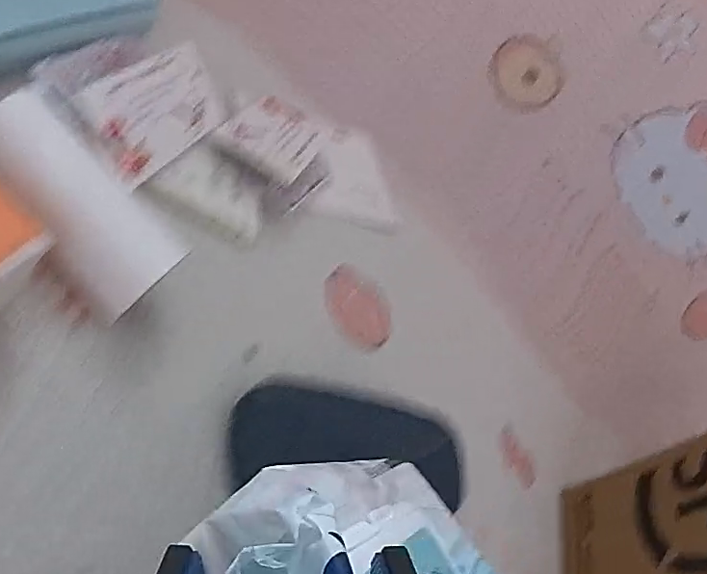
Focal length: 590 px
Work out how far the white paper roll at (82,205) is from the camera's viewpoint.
The depth is 8.2 in.

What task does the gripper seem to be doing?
Holding or moving a crinkly plastic package

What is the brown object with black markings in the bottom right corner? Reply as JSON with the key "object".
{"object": "cardboard box"}

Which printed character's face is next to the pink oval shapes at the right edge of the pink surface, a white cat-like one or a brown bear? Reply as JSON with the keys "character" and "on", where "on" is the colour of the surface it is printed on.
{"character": "white cat-like face", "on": "pink surface"}

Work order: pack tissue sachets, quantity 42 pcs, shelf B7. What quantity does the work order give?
42 pcs

